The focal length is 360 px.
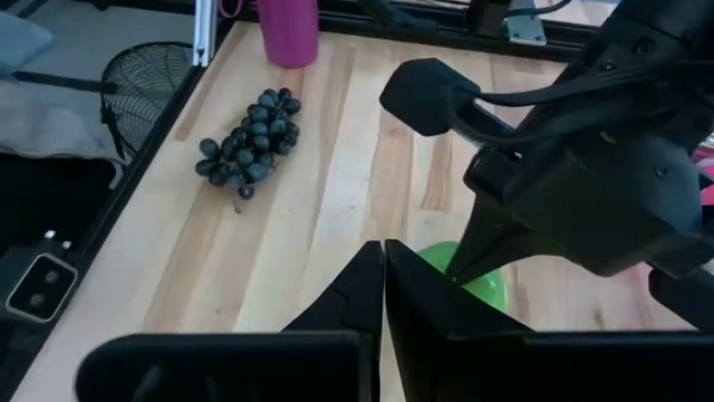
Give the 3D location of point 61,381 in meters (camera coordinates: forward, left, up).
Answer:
(0.266, 0.217, -0.136)

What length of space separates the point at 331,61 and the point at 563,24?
35.4 centimetres

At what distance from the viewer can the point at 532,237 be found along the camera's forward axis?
0.185 metres

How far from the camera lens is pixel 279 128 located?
0.369 metres

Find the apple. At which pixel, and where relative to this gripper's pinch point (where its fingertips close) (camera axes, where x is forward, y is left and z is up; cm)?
[479,283], offset (12.6, -7.0, -3.7)

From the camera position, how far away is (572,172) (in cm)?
12.6

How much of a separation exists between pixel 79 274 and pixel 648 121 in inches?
15.47

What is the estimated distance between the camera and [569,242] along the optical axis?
0.136 m

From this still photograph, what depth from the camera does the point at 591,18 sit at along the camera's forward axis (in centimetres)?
58.0

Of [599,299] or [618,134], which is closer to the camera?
[618,134]

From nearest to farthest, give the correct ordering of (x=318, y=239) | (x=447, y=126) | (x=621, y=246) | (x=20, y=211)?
(x=621, y=246) → (x=447, y=126) → (x=318, y=239) → (x=20, y=211)

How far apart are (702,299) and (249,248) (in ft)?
0.995

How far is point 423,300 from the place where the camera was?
7.0cm

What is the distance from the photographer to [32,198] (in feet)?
1.865

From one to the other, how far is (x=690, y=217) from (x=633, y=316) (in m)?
0.259

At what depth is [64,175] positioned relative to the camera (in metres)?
0.625

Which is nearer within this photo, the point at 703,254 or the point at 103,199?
the point at 703,254

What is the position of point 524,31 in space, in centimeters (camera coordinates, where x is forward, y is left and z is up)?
(50.5, -23.9, 23.3)
